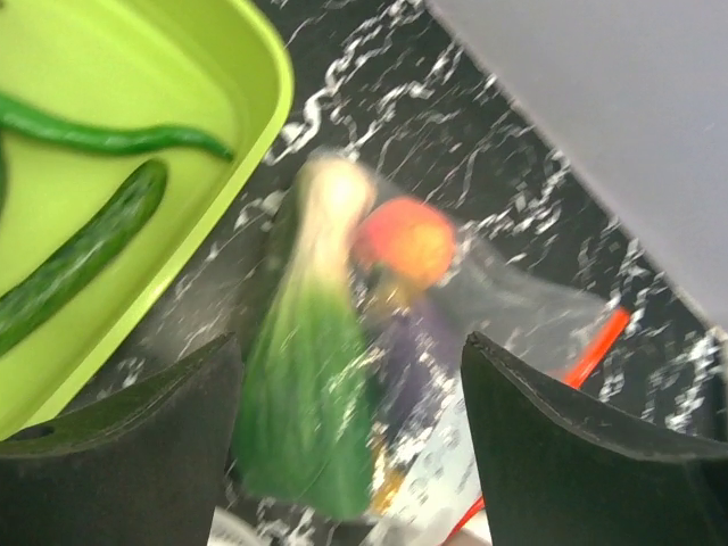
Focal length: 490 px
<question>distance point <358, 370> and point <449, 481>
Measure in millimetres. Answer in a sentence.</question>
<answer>The actual distance between point <358, 370> and point <449, 481> is close to 80 mm.</answer>
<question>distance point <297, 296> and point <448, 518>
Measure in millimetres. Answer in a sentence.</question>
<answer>The actual distance between point <297, 296> and point <448, 518> is close to 157 mm.</answer>
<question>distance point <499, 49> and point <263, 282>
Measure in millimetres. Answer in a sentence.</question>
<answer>The actual distance between point <499, 49> and point <263, 282> is close to 311 mm.</answer>
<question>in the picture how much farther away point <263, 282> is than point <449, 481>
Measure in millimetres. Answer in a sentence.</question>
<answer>The front-to-back separation from point <449, 481> back to point <263, 282> is 98 mm.</answer>
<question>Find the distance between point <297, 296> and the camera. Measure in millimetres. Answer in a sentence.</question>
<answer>The camera is separated from point <297, 296> by 313 mm.</answer>
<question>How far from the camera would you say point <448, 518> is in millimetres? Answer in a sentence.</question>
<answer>The photo places point <448, 518> at a depth of 277 mm.</answer>
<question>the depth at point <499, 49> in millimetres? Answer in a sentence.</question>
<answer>Seen from the camera, point <499, 49> lies at a depth of 463 mm.</answer>
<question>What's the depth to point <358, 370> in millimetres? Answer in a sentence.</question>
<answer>Point <358, 370> appears at a camera distance of 290 mm.</answer>
